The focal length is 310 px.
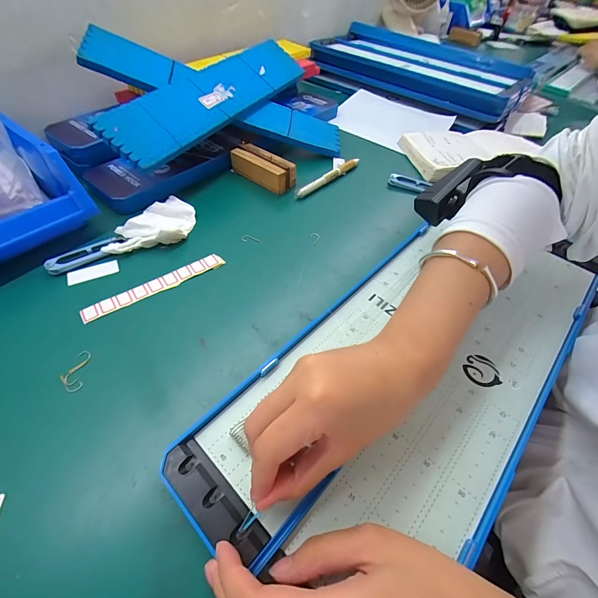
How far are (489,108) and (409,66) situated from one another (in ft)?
0.651

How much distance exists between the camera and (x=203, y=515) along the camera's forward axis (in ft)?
0.603

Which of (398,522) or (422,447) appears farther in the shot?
(422,447)

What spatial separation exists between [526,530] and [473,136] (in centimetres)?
57.2

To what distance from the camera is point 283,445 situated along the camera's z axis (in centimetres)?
15.4

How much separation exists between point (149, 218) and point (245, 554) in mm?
323

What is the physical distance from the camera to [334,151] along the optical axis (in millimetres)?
481

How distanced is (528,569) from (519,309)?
219 mm

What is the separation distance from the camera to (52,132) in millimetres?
408

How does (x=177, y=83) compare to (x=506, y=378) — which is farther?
(x=177, y=83)

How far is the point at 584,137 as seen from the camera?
0.230 meters

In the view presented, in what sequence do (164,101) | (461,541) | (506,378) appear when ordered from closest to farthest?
1. (461,541)
2. (506,378)
3. (164,101)

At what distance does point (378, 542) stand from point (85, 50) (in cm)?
56.2

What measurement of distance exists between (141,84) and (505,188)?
1.422ft

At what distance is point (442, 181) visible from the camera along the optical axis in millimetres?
309

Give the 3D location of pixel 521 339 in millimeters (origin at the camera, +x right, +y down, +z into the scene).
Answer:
(204, 37, 279)

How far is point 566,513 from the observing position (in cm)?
26.2

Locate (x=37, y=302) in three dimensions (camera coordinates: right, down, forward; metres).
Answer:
(-0.252, 0.003, 0.295)

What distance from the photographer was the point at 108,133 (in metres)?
0.331

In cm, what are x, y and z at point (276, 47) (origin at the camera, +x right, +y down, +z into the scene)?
(-3.8, -42.1, 51.1)

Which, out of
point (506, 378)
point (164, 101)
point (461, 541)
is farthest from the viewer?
point (164, 101)

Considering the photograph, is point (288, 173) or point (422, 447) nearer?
point (422, 447)

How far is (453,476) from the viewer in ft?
0.678
